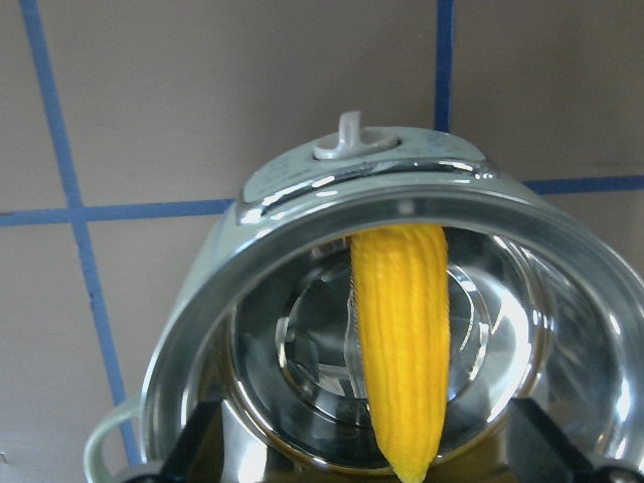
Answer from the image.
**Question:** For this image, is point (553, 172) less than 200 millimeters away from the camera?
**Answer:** No

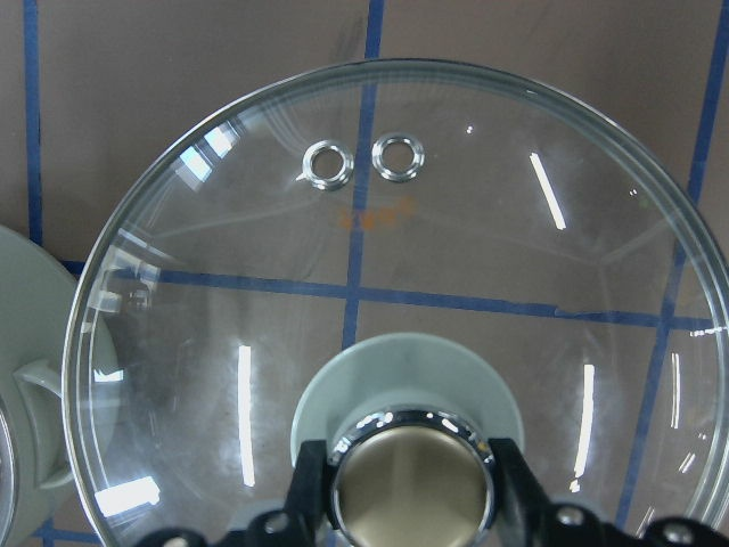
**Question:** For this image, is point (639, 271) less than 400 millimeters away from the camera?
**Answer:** Yes

